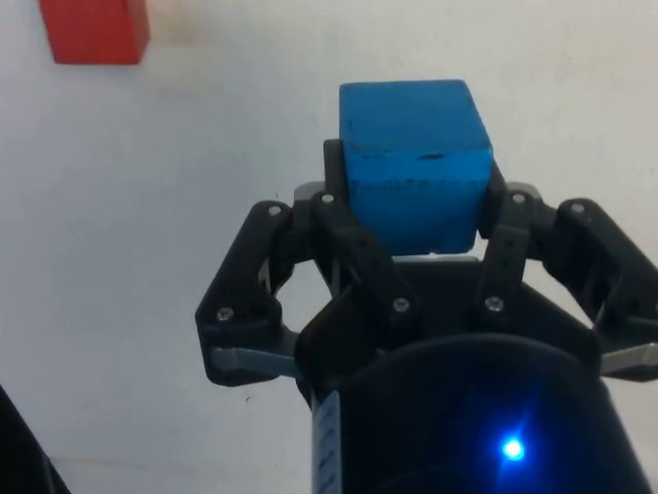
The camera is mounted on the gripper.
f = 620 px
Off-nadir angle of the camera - 38 degrees
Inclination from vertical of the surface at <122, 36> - 84 degrees
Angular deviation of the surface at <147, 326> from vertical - 90 degrees
